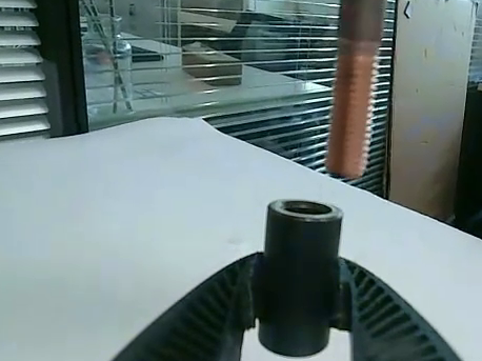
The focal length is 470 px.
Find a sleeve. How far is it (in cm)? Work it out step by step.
Location: (301, 275)
Edges: (294, 357), (299, 200)
Apparent size = √((299 − 294)² + (357 − 200)²) = 157 px
Physical size ≈ 4.2 cm
Distance = focal length × physical size ÷ apparent size = 470 × 4.2 ÷ 157 = 12.6 cm
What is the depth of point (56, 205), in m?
0.458
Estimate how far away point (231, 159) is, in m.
0.611
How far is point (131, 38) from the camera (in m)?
0.758
